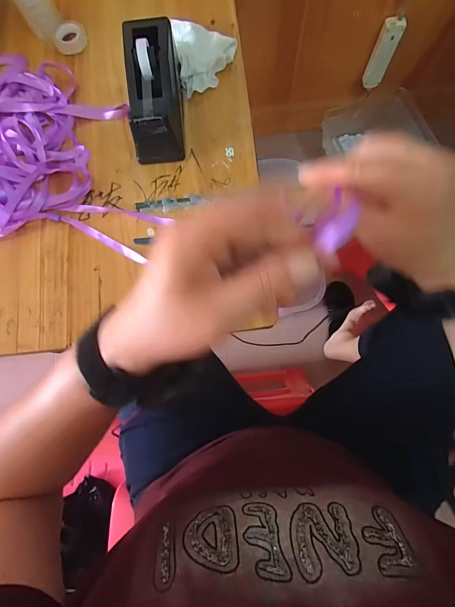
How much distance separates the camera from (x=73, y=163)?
0.39 meters

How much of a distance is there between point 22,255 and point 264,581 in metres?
0.41

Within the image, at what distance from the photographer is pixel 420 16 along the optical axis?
862 millimetres

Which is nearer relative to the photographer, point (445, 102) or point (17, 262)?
point (17, 262)

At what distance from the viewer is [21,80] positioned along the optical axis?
1.350 feet

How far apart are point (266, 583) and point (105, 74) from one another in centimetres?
59.1

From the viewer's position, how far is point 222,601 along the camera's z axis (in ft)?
0.62

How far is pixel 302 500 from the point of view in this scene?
250mm

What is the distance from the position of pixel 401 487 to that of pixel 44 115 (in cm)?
79.1

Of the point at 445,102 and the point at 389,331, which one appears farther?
the point at 445,102

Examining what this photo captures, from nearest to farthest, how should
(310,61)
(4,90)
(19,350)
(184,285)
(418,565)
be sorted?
(184,285) → (418,565) → (19,350) → (4,90) → (310,61)

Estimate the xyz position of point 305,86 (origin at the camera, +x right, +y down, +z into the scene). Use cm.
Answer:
(26.0, -72.1, 103.6)

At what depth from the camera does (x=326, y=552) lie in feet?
0.68

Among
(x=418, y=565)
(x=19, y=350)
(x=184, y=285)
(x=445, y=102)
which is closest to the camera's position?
(x=184, y=285)

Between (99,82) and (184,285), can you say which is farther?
(99,82)

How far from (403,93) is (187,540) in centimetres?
139.3

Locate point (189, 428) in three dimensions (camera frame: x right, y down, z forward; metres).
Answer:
(-0.058, 0.190, 0.474)

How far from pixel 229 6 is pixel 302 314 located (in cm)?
82.1

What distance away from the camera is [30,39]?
17.97 inches

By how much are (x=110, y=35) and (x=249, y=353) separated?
0.89 m

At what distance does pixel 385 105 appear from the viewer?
1.11 metres

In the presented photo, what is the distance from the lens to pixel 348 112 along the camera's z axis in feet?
3.64

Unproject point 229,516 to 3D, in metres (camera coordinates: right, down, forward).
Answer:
(0.001, 0.164, 0.239)
